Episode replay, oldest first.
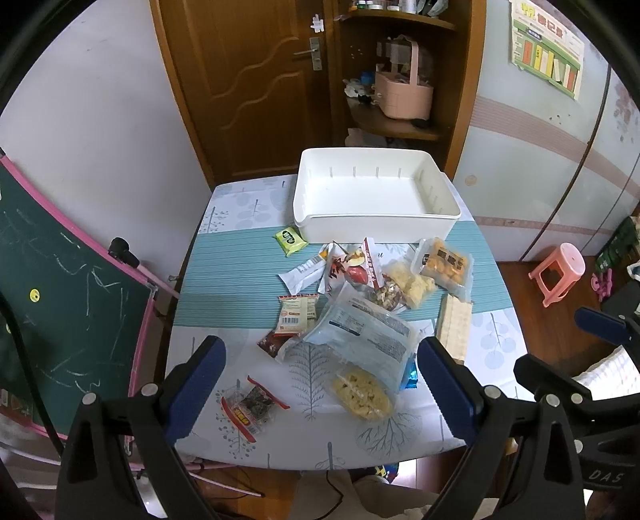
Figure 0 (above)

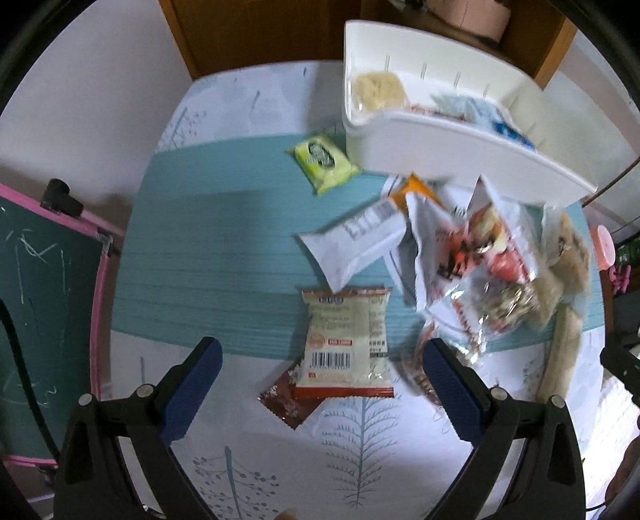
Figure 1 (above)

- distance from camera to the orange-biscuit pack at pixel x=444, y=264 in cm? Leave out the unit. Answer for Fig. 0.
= 38.0
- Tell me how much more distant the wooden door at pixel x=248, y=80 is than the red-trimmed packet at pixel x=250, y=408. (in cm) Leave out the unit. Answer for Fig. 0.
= 64.7
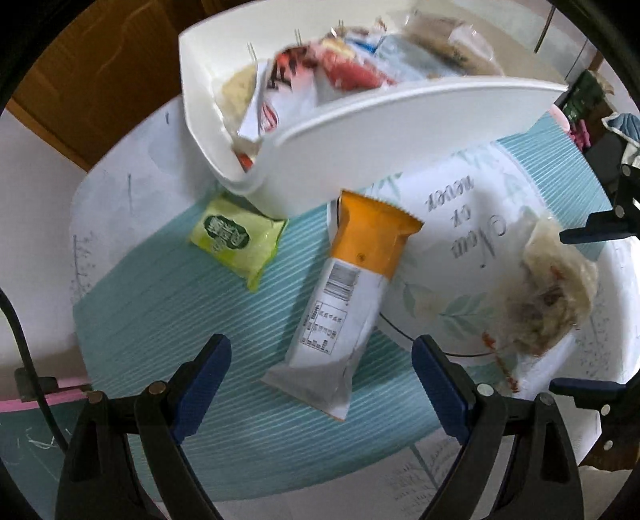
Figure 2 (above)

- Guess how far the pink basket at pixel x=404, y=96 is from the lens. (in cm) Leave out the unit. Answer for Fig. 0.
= 64.3
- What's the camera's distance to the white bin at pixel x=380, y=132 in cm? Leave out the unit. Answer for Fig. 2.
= 10.0
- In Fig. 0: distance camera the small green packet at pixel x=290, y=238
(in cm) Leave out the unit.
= 47.2
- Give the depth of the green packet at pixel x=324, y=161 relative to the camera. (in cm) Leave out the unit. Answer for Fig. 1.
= 20.8
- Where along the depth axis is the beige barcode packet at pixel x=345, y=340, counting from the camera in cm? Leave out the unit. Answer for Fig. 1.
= 16.2
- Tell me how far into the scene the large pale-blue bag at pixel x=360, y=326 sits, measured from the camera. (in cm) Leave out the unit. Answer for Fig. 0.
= 30.9
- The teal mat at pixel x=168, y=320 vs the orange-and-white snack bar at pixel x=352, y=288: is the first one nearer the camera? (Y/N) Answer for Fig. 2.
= N
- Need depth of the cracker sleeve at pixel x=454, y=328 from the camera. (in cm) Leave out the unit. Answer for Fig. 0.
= 34.4
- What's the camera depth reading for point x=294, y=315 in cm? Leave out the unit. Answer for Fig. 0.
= 37.5
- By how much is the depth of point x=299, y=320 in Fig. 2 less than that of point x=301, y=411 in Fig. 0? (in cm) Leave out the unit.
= 16.5
